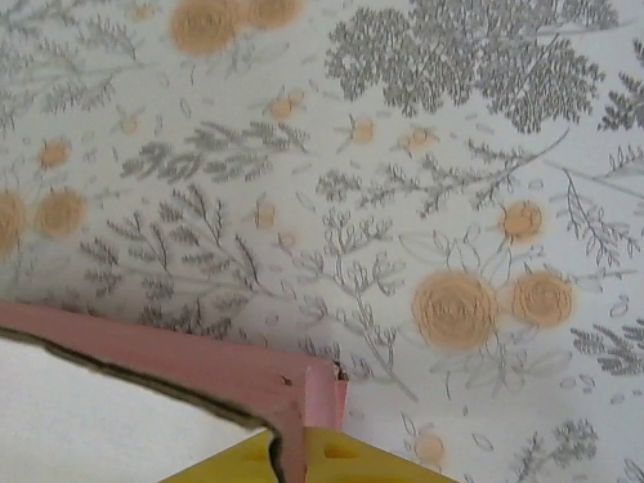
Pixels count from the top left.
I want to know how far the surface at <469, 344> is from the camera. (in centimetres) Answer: 24.1 centimetres.
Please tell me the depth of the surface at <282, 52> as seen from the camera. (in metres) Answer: 0.292 metres.
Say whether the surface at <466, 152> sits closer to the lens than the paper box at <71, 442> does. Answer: No.
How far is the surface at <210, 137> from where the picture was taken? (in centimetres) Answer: 28.2 centimetres.
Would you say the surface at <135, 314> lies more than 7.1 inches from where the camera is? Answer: Yes.
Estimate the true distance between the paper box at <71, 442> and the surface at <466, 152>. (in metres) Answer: 0.241 metres.
